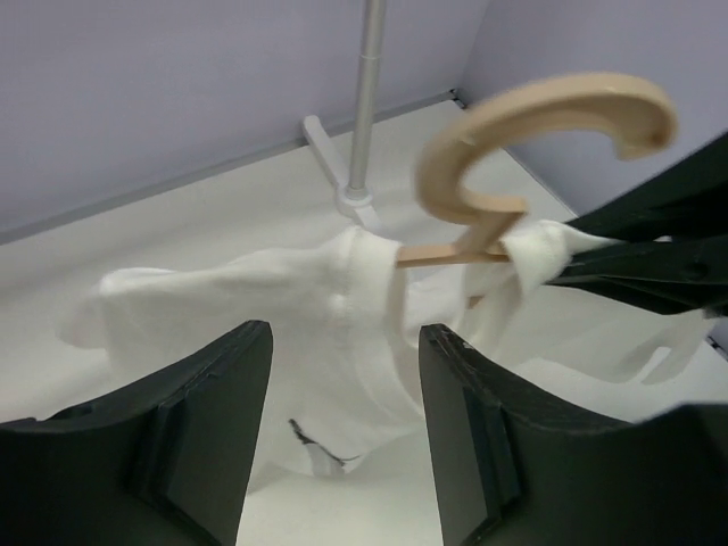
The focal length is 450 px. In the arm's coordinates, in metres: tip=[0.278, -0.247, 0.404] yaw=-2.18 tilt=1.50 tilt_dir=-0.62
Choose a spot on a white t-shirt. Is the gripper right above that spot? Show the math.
White t-shirt: pixel (283, 307)
Going straight down, the gripper lands at: (293, 505)
Offset right in the image ≈ -0.023 m
Offset up in the image ≈ 0.050 m
Image right, in the arm's axes = (cos(yaw), sin(yaw)) = (cos(-2.18), sin(-2.18)) = (-0.572, -0.820)
Image up, in the arm's axes = (-sin(yaw), cos(yaw)) = (0.820, -0.572)
Move = offset right × image right + offset up × image up = -0.023 × (-0.572, -0.820) + 0.050 × (0.820, -0.572) = (0.054, -0.010) m
New position = tip + move = (0.278, -0.247) + (0.054, -0.010) = (0.332, -0.257) m
Length of the move = √(0.054² + (-0.010)²) = 0.055 m
Lined up (within 0.02 m)? 0.055 ≥ 0.02, so no
